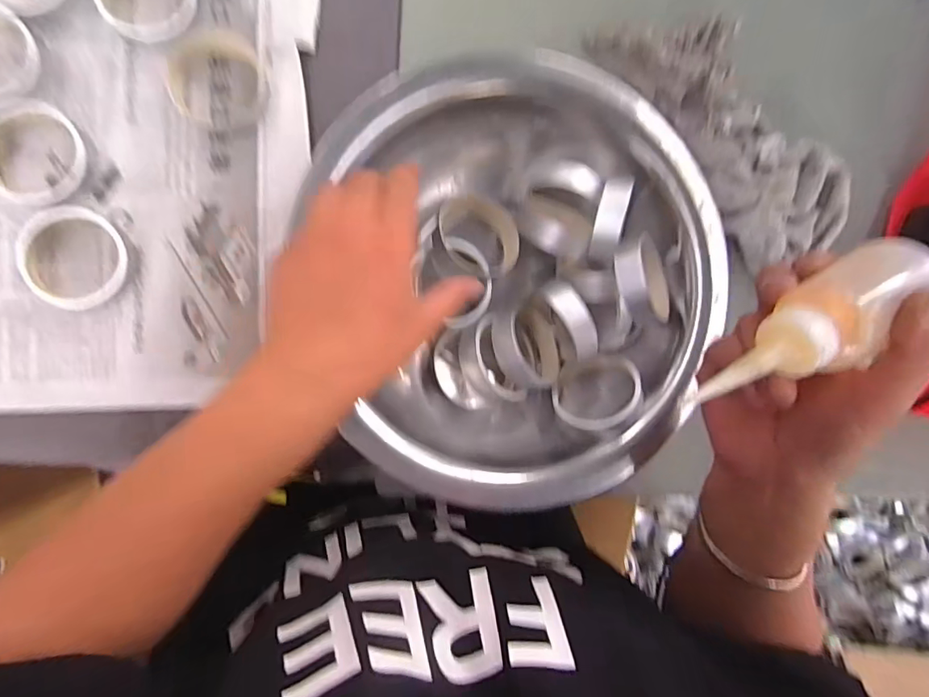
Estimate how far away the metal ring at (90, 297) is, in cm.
35.7
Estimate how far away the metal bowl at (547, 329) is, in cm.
39.1
